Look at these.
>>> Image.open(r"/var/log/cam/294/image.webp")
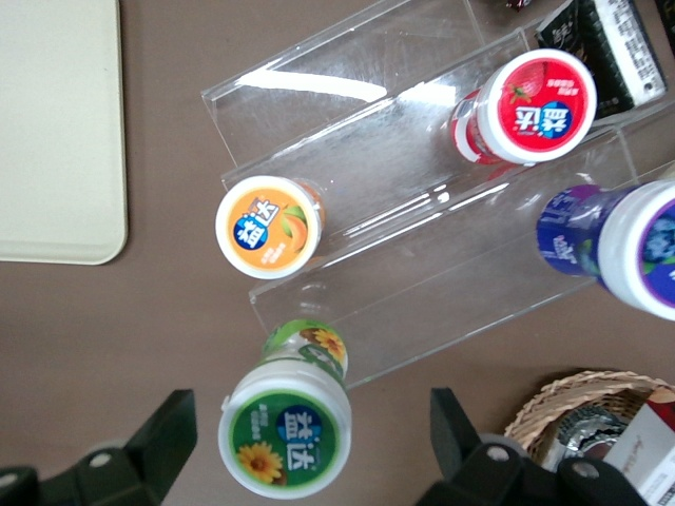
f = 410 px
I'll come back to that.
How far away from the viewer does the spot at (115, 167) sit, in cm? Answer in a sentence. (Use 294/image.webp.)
I'd say 37.8 centimetres.

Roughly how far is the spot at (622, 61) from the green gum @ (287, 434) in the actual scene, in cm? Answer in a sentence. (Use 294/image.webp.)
My estimate is 26.0 centimetres.

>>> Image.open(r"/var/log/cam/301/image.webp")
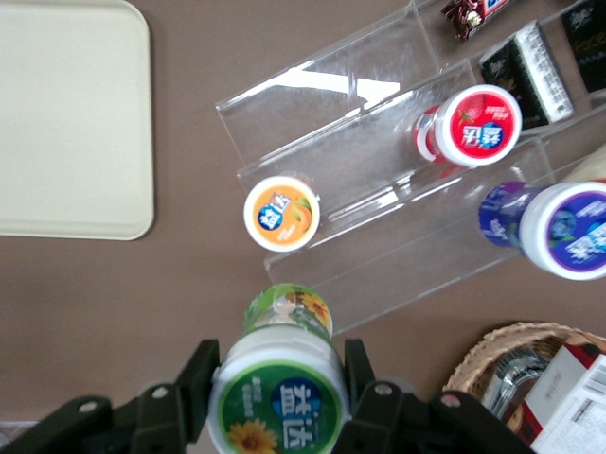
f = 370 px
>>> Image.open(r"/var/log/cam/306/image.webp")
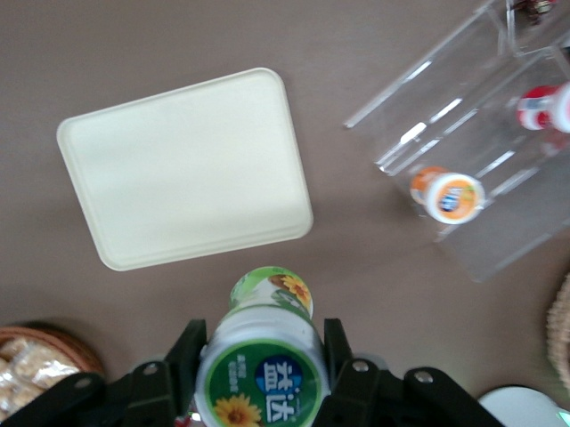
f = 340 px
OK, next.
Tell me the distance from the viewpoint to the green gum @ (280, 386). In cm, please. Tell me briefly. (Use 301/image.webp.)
Roughly 12.9 centimetres.

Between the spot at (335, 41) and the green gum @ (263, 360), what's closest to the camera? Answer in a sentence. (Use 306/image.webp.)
That's the green gum @ (263, 360).

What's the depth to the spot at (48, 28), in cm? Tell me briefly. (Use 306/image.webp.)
Maybe 52.6 centimetres.

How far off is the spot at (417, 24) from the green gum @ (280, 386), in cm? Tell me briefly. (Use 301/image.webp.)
Roughly 40.8 centimetres in a straight line.

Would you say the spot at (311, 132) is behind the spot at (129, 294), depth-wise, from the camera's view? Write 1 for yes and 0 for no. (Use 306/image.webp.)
0

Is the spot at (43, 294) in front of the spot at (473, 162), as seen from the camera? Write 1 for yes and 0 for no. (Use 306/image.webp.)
0

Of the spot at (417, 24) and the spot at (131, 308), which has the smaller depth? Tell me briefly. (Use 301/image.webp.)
The spot at (417, 24), by the look of it.

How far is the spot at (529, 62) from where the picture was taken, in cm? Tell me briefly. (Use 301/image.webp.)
Around 26.9 centimetres.

